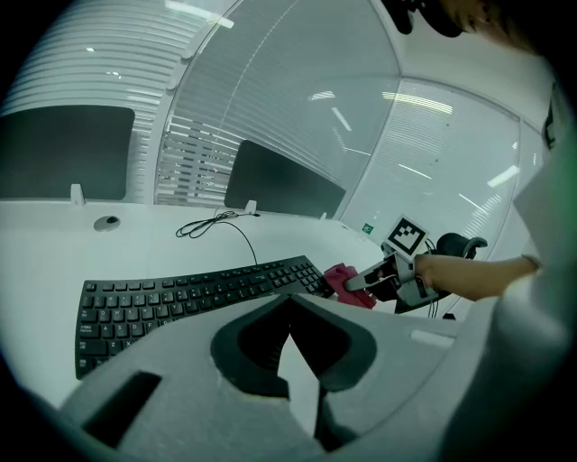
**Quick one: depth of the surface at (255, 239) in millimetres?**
383 millimeters

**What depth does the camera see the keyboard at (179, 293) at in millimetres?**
143 millimeters

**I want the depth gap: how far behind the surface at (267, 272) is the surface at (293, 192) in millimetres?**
363 millimeters

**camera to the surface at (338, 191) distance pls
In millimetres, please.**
876 millimeters

